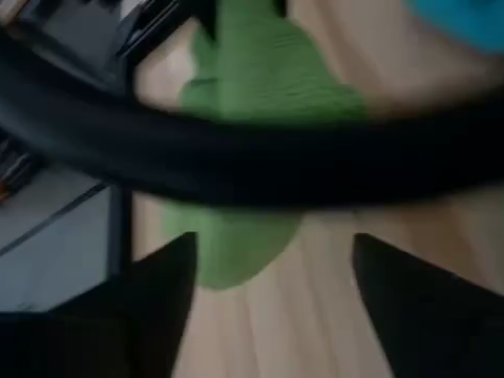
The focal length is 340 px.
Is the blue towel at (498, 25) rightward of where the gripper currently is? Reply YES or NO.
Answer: YES
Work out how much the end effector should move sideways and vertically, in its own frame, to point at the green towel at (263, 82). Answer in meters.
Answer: 0.007 meters to the left and 0.052 meters up
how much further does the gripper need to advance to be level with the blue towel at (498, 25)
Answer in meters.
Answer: 0.106 meters
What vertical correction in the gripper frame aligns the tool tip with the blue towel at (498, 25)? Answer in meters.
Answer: 0.078 meters up
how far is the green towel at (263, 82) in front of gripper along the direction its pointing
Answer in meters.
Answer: 0.007 meters
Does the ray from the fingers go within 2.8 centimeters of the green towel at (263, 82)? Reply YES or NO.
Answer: NO
